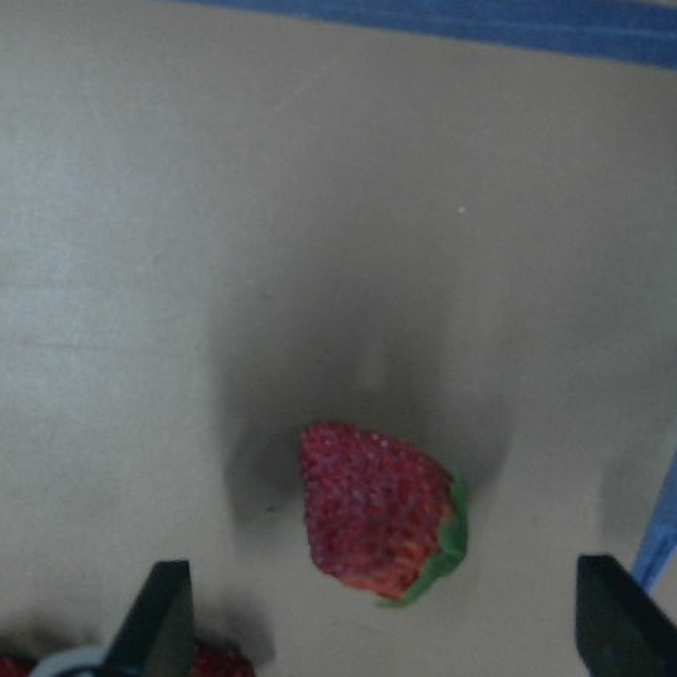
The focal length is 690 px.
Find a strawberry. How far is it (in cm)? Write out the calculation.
Location: (387, 514)
Edges: (383, 435), (383, 597)
Size in the image = 597 - 435 = 162 px
Real size ≈ 3.1 cm
Depth = focal length × real size / size in the image = 690 × 3.1 / 162 = 13.2 cm
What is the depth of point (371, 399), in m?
0.150
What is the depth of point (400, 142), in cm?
12.9
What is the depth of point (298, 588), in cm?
16.9
